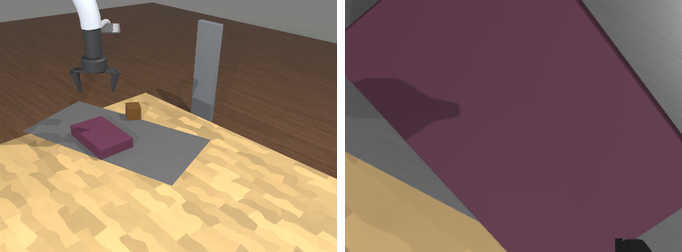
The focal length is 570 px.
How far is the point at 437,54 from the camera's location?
0.257m

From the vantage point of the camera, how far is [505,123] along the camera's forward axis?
10.36 inches

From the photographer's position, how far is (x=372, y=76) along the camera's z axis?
263 millimetres

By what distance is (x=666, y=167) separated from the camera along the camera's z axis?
0.261 metres

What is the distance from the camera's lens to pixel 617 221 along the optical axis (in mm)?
272
